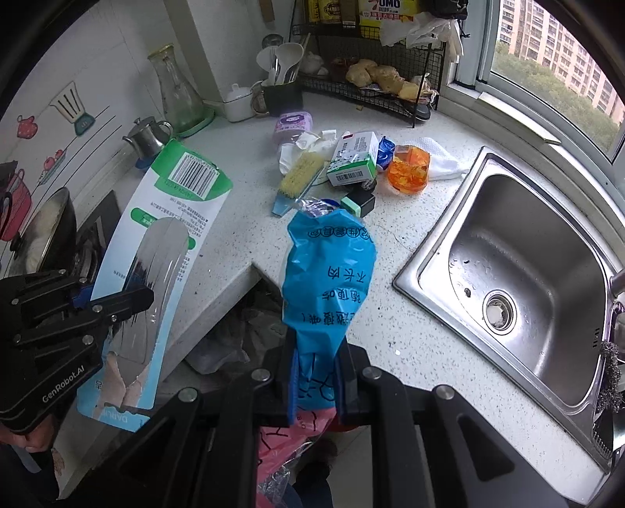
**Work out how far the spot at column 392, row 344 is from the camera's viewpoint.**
0.264 meters

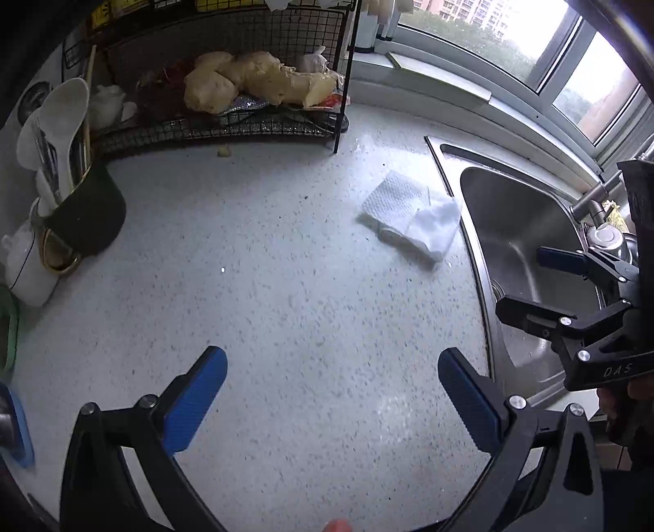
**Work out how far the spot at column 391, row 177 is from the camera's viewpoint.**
0.246 meters

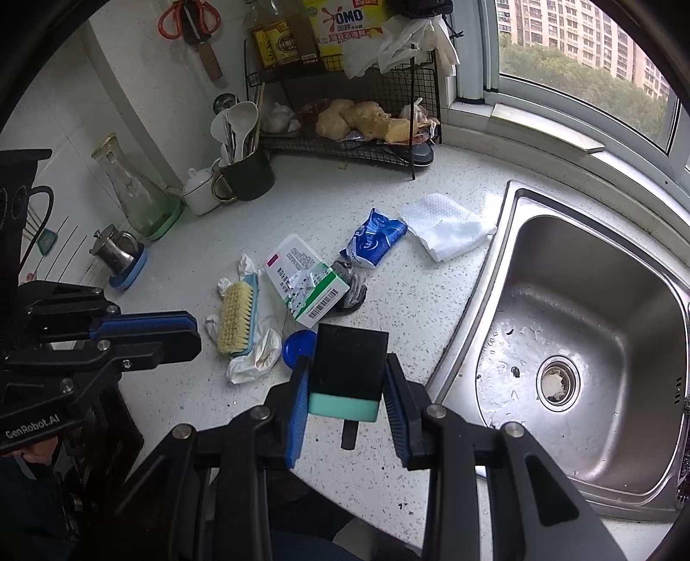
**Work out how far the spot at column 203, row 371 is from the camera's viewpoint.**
0.287 meters

